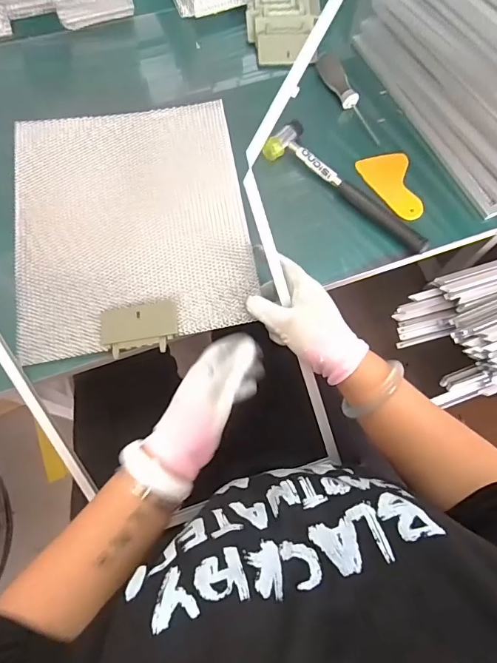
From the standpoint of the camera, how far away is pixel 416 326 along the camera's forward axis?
72.5 cm

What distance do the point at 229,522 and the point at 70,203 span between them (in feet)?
1.446

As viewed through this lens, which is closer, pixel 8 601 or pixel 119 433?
pixel 8 601

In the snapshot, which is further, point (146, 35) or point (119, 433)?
point (146, 35)

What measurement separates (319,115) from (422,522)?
582mm

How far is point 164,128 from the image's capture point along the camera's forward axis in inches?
23.09

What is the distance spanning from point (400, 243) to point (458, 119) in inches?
6.97

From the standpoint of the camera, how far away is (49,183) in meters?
0.555

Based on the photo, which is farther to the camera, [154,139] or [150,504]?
[154,139]

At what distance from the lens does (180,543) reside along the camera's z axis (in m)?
0.310

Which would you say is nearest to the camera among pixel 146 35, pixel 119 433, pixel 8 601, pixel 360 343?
pixel 8 601

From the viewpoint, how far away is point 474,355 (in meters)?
0.673

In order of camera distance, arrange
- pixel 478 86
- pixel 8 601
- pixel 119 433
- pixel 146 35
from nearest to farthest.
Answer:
1. pixel 8 601
2. pixel 478 86
3. pixel 119 433
4. pixel 146 35

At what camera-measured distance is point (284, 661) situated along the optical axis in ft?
0.765

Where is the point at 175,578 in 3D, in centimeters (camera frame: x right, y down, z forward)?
(-4.6, 15.6, 27.4)

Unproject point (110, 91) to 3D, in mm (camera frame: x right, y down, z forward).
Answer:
(-241, -418, 755)

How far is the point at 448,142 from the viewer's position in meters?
0.577

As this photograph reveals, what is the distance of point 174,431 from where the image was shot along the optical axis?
0.380 meters

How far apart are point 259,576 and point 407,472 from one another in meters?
0.217

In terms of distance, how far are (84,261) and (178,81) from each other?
563 mm

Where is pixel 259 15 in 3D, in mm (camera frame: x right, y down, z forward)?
(16, -452, 619)

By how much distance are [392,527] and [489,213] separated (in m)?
0.448

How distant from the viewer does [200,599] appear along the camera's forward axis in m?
0.256
